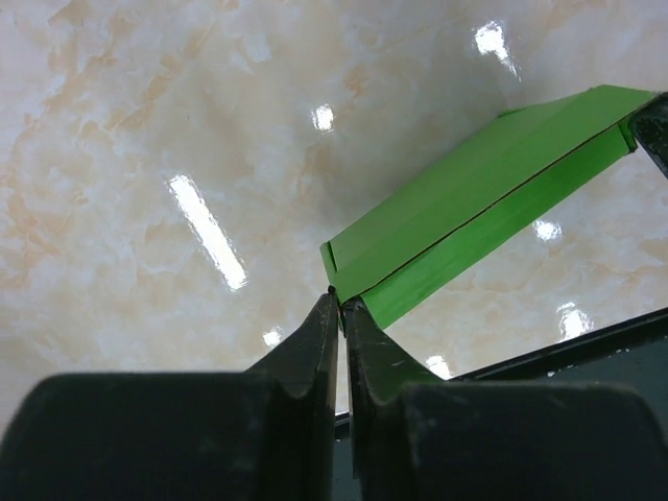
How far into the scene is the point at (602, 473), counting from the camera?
1.2 inches.

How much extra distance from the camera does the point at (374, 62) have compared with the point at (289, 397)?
7.0 inches.

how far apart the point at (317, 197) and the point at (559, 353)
7.8 inches.

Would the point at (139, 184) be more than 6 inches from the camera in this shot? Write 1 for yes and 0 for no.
1

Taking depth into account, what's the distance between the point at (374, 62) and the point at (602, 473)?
8.8 inches.

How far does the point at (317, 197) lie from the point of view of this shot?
9.8 inches.

